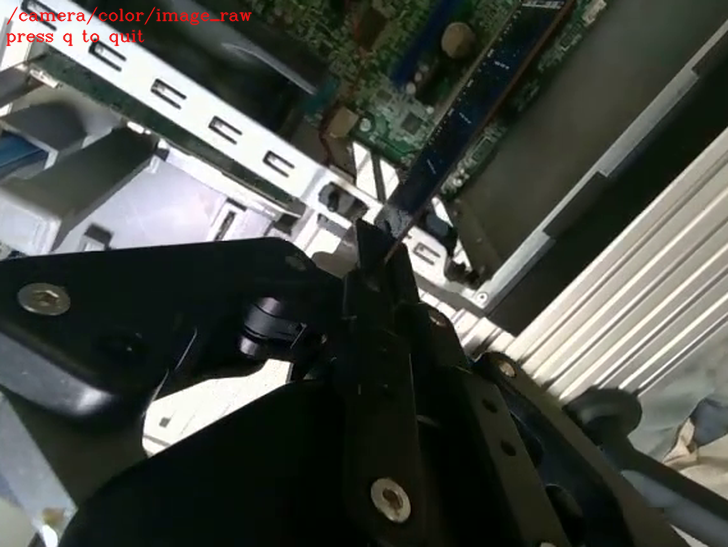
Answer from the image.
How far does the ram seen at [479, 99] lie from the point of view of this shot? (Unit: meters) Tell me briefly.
0.138 m, roughly.
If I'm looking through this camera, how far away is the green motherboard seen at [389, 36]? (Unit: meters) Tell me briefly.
I'd say 0.309 m.
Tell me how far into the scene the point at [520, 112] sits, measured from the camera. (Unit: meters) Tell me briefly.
Roughly 0.332 m.
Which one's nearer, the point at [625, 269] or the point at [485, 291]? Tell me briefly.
Looks like the point at [485, 291].
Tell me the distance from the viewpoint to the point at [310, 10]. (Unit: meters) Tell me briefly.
Approximately 0.300 m.
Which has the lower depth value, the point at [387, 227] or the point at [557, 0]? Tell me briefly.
Looks like the point at [557, 0].
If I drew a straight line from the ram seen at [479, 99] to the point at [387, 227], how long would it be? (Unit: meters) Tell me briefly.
I'd say 0.044 m.
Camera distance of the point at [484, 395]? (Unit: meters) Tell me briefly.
I'd say 0.090 m.
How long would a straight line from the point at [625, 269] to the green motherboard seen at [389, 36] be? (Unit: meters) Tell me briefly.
Approximately 0.263 m.
